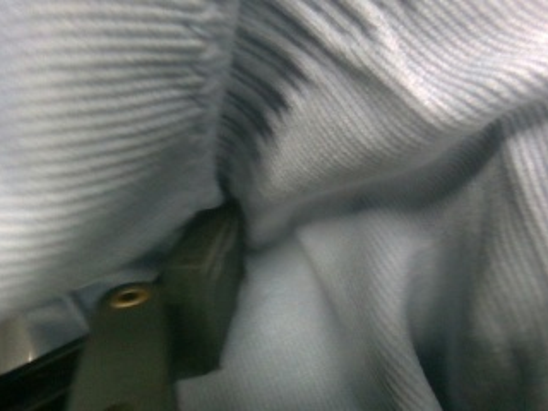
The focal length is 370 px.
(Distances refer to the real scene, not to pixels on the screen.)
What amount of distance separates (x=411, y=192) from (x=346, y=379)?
4.2cm

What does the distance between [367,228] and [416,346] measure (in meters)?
0.025

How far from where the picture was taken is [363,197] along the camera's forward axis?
0.073 m

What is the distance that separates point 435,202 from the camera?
6.6 cm

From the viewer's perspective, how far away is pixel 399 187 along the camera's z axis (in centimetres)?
6.9

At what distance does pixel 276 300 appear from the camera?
0.082 meters

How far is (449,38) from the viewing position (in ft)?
0.174

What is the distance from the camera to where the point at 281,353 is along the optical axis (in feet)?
0.261

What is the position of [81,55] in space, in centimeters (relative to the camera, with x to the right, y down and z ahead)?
(-2.8, -2.2, 5.7)

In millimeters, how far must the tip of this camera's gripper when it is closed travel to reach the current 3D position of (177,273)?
58

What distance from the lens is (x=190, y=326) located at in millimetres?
69

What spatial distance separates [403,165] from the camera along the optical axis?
64mm

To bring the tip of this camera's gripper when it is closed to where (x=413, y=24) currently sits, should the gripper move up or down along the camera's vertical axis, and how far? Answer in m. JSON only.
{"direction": "up", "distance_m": 0.035}

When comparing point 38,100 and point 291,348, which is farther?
point 291,348

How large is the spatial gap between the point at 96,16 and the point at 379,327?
0.231ft

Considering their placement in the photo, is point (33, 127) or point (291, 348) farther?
point (291, 348)

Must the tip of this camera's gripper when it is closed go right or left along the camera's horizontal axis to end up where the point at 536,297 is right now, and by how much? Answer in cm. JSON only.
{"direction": "right", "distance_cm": 2.0}

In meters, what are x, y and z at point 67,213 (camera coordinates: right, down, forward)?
(-0.034, 0.001, 0.065)

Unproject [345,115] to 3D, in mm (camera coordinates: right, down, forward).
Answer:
(12, -15, 62)

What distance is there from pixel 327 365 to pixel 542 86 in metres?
0.064

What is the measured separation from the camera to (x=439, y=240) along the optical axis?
6.6 centimetres

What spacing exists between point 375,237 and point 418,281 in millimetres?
12

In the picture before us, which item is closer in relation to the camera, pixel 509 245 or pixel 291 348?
pixel 509 245

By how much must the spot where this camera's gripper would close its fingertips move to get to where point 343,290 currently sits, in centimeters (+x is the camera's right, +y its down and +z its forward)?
(-0.5, 1.0, -3.6)
